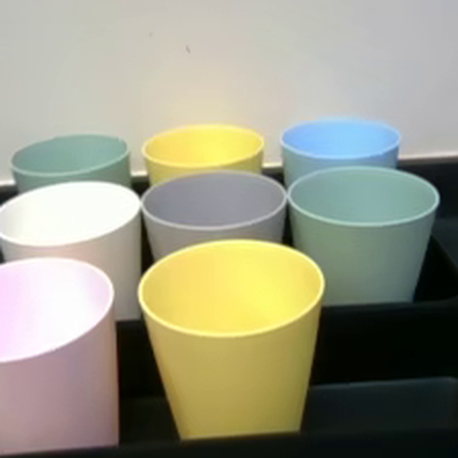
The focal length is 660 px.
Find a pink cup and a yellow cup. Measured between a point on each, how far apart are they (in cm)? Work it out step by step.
Pink cup: at (17, 326), depth ≈ 30.5 cm
Yellow cup: at (232, 293), depth ≈ 31.9 cm
Gap in the image plane ≈ 10.0 cm
Depth gap = 31.9 - 30.5 = 1.4 cm
Total distance = √(gap in the image plane² + depth gap²) = √(10.0² + 1.4²) = 10.1 cm
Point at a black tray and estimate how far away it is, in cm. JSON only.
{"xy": [430, 393], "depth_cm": 34.8}
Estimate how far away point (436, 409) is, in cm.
33.7
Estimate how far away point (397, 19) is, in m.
0.462
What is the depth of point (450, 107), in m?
0.497
